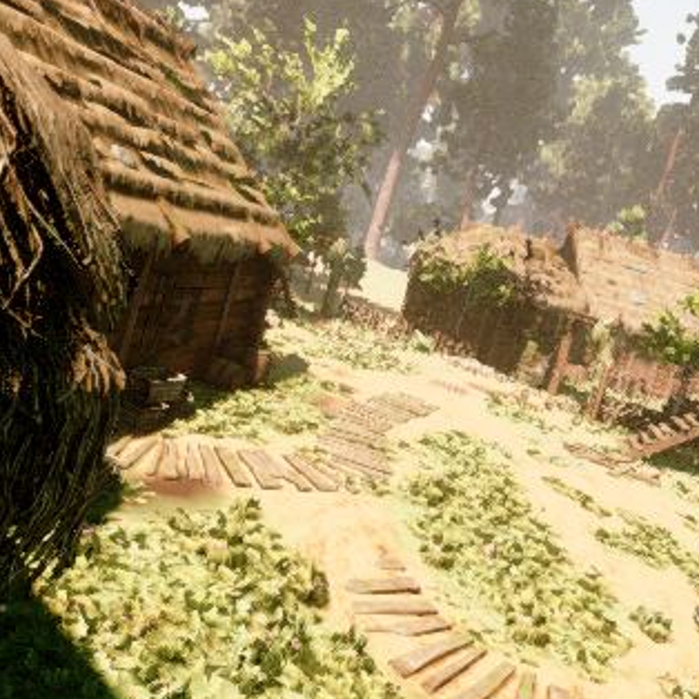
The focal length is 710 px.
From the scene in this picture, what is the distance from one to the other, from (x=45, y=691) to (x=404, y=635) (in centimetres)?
463

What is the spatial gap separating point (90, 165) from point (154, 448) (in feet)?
32.8

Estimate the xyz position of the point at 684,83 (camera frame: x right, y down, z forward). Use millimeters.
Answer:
(36348, -29020, 73993)

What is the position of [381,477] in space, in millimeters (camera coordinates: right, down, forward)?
(611, 2303, 13377)

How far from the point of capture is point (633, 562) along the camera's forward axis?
45.3 ft

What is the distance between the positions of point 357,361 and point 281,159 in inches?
777

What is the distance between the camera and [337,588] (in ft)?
31.8

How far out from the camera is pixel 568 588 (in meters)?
11.9

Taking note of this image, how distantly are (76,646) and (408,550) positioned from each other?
5.87 meters

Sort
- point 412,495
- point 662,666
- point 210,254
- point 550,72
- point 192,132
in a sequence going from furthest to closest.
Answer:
point 550,72 → point 192,132 → point 210,254 → point 412,495 → point 662,666

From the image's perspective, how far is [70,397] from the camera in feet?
6.67

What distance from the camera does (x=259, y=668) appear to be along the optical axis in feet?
24.2

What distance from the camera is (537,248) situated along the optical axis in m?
34.0

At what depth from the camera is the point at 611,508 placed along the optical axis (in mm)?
16240

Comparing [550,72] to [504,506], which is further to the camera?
[550,72]

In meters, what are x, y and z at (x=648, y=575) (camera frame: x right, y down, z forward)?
(5.60, 4.15, 13.49)

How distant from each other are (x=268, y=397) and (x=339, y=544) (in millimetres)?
6472

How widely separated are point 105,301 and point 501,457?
52.6ft

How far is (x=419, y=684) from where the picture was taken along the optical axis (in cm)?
849

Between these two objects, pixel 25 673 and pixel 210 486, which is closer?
pixel 25 673

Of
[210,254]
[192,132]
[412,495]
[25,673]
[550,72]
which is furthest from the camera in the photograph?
[550,72]

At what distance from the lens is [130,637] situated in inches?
274

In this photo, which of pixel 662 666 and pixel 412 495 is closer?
pixel 662 666
